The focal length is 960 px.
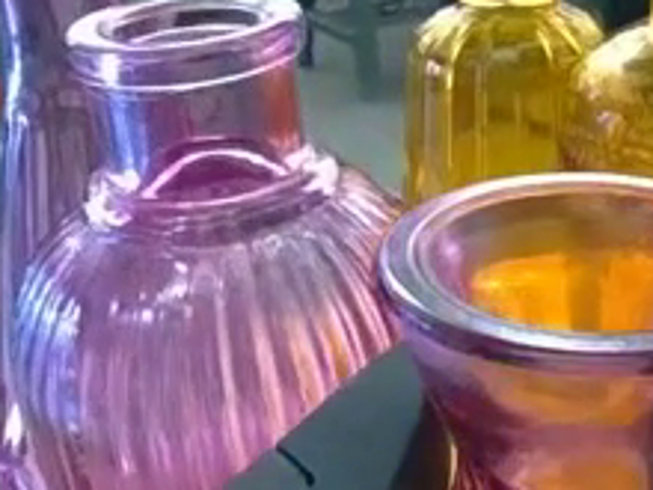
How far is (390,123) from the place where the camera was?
134.35 inches

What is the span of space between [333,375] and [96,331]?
0.104 ft

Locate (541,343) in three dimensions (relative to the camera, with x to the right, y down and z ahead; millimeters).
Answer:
(16, 7, 70)

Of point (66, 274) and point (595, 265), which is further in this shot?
point (66, 274)

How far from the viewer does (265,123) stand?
5.05 inches

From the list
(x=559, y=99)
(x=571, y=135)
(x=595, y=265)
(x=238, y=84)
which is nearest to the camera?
(x=595, y=265)

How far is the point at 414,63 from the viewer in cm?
24.9

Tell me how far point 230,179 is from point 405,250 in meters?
0.048

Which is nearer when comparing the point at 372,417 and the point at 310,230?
the point at 372,417

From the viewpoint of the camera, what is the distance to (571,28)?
0.773ft

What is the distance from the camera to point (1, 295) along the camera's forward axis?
0.196 meters

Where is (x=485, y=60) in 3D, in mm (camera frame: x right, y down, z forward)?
(39, -45, 233)

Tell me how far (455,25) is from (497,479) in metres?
0.178

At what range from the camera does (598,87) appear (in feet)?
0.627

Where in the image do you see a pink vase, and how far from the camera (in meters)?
[586, 443], 0.074 meters

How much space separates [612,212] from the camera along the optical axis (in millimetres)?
95

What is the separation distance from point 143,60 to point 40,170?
0.071 m

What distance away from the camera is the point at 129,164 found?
0.130 m
